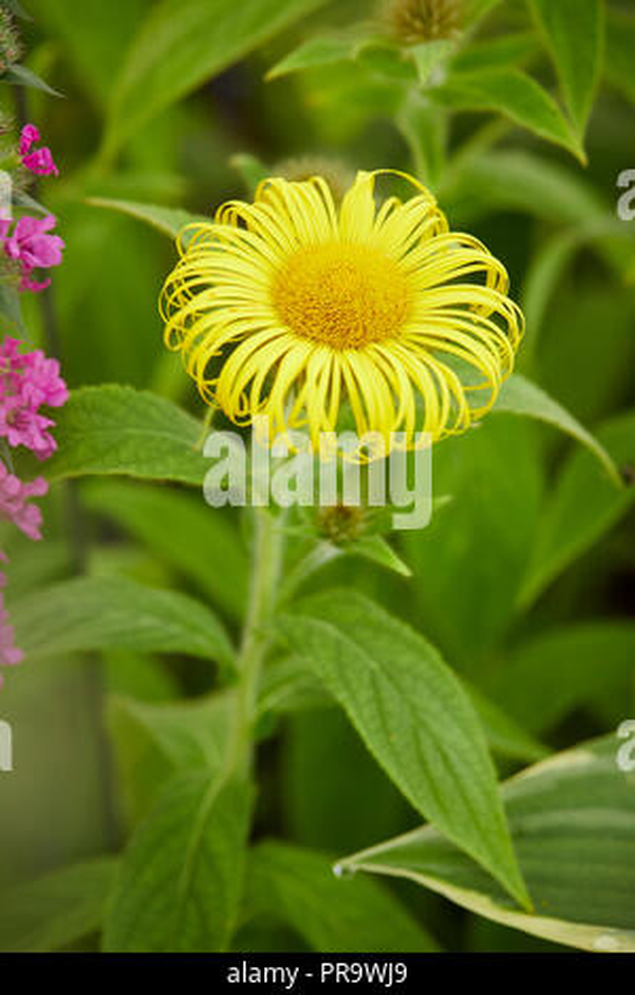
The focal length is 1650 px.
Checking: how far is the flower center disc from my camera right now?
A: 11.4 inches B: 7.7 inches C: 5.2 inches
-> A
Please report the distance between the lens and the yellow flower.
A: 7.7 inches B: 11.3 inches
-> B
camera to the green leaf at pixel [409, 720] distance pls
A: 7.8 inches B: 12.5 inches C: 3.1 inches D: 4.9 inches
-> B
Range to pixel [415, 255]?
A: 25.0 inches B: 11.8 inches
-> B
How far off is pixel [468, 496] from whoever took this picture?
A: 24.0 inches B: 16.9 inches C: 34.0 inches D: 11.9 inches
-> B
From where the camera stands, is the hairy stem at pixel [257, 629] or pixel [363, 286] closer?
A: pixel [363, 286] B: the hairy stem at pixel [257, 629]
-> A
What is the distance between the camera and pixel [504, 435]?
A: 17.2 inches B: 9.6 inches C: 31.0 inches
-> A
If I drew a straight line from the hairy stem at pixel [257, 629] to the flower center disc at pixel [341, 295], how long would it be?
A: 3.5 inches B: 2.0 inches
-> A
